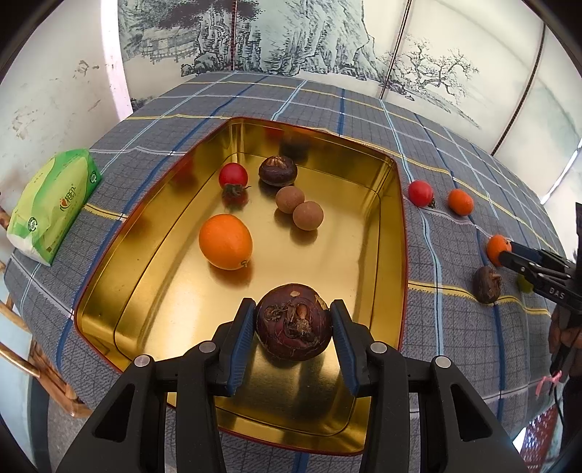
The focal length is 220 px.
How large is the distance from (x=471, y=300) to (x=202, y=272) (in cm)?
25.0

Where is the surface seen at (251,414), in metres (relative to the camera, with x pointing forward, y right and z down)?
(0.108, -0.025, 0.104)

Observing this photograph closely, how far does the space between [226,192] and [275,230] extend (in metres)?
0.06

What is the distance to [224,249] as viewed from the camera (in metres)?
0.14

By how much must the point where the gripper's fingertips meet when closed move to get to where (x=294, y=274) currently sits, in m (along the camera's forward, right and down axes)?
(0.037, 0.002, -0.013)

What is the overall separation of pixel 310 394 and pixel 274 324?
6.4 centimetres

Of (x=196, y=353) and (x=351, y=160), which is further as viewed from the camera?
(x=351, y=160)

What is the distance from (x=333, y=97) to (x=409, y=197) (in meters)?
0.33

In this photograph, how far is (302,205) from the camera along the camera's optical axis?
0.18 m

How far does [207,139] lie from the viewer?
17.4cm

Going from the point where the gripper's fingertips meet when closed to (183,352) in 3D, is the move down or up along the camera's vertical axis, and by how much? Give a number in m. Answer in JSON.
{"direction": "down", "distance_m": 0.036}

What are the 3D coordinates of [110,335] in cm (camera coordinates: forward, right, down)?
(11.2, -13.1, 6.5)

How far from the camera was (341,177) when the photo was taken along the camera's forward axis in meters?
0.23

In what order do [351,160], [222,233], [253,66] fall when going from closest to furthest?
1. [222,233]
2. [351,160]
3. [253,66]

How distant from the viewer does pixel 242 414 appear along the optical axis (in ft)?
0.35

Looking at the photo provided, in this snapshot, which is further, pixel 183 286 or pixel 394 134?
pixel 394 134

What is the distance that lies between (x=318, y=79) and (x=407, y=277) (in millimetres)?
698

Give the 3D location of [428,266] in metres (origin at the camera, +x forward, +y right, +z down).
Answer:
(0.183, 0.129, 0.020)

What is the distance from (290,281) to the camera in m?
0.16

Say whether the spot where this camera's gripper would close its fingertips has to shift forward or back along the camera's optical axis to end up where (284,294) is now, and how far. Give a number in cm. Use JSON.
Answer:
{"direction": "back", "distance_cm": 2.1}

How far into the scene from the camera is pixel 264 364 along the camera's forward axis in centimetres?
12.9

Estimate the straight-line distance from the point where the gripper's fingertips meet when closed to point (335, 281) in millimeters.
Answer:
51

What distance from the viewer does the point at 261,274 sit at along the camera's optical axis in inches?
6.48

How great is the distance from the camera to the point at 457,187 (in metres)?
0.28

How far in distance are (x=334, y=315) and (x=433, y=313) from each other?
4.71 inches

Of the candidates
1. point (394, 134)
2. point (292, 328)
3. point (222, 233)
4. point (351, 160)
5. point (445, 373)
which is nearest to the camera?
point (445, 373)

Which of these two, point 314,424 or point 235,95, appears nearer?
point 314,424
